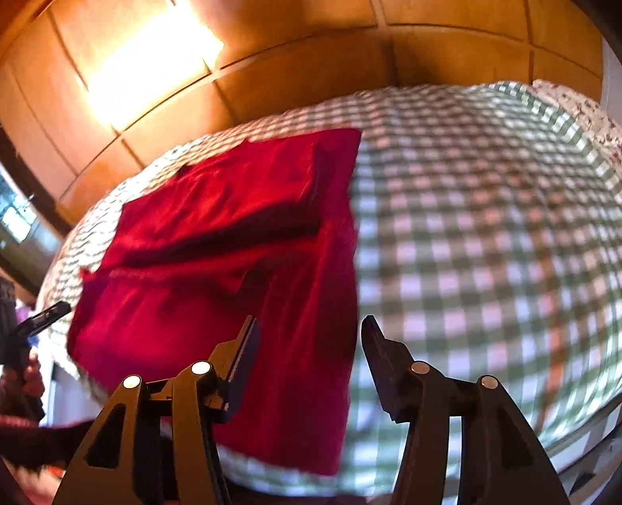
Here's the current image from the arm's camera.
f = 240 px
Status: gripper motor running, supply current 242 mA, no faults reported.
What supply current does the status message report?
242 mA
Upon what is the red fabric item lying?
A bed with a checkered cover
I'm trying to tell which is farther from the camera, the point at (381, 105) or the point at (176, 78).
The point at (176, 78)
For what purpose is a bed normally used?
Sleeping or resting
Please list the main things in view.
Bed, headboard, red cloth item, black grippers
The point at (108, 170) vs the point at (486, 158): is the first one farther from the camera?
Yes
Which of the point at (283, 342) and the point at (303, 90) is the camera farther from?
The point at (303, 90)
